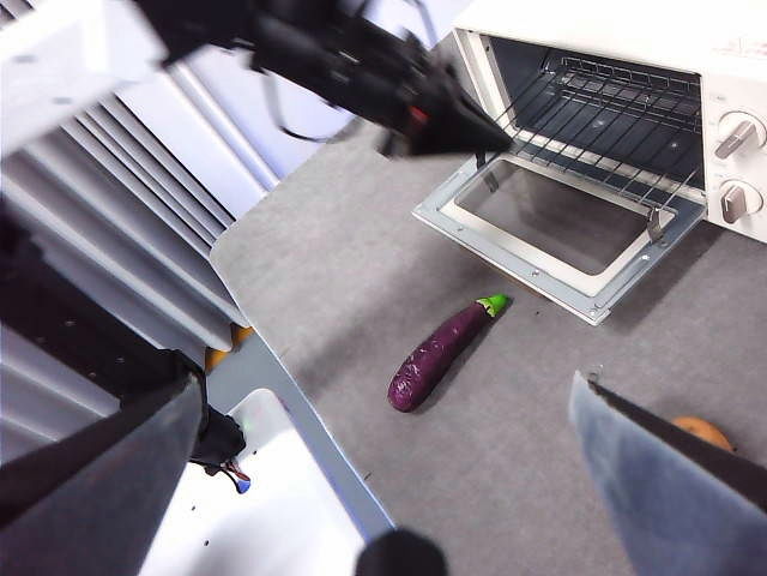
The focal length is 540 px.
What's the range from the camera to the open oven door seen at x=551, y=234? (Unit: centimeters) I'd estimate 63.0 cm.
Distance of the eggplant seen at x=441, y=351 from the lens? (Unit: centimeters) I'd say 56.1 cm.
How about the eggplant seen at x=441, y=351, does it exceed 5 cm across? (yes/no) no
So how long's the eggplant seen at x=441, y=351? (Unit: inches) My estimate is 6.2 in.
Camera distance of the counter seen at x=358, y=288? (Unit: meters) 0.716 m, roughly.
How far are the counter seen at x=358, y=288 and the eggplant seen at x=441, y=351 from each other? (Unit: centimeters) I'd say 19.4 cm.
